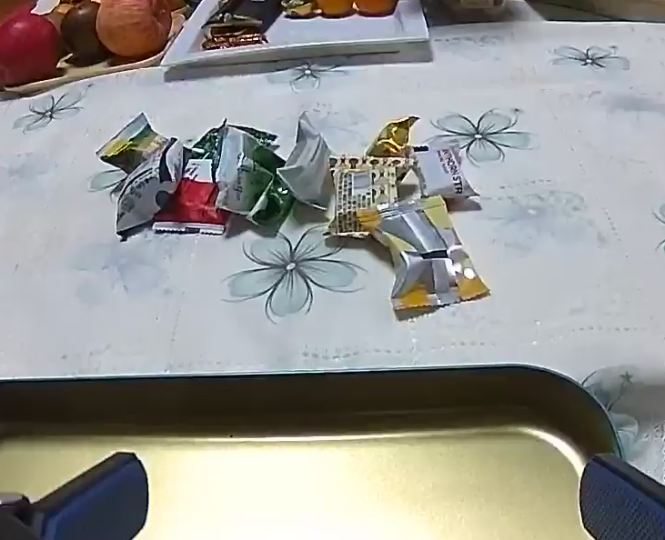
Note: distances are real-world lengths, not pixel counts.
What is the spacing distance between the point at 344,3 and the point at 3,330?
48.4 cm

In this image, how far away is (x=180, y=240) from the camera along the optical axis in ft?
1.373

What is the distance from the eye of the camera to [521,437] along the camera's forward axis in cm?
27.3

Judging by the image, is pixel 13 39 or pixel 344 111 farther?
pixel 13 39

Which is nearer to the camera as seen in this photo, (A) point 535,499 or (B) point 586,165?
(A) point 535,499

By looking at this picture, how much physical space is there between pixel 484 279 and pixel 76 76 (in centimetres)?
48.6

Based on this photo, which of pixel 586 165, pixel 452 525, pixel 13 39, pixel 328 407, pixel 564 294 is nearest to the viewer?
pixel 452 525

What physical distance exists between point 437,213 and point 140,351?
0.595 feet

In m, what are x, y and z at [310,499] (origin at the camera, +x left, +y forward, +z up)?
(0.009, 0.264, -0.093)

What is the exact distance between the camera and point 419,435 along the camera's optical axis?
28.0cm

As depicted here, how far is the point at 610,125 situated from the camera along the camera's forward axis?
0.472 metres

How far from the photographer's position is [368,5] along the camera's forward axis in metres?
0.671

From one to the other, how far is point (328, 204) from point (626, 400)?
0.214m

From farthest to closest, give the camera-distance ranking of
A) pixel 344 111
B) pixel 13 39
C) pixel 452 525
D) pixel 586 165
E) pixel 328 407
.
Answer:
pixel 13 39
pixel 344 111
pixel 586 165
pixel 328 407
pixel 452 525

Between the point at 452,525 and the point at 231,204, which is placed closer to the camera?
the point at 452,525

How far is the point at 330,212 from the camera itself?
16.51 inches

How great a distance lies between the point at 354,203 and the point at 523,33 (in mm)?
341

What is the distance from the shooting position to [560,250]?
1.216ft

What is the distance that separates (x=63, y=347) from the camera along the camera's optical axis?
35.7 centimetres

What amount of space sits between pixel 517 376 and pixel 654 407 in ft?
0.286

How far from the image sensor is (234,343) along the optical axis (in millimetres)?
344

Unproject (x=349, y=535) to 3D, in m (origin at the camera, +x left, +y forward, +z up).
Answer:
(-0.006, 0.251, -0.103)

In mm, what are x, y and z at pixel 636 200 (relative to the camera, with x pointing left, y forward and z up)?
(-191, 399, 45)
